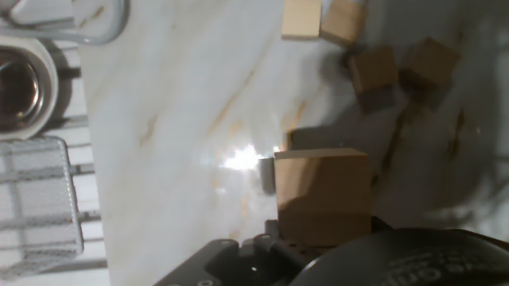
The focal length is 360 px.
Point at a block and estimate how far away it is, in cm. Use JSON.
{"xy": [324, 175], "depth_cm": 18.8}
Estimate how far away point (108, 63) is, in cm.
32.5
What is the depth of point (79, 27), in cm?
32.5
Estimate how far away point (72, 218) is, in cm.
33.5
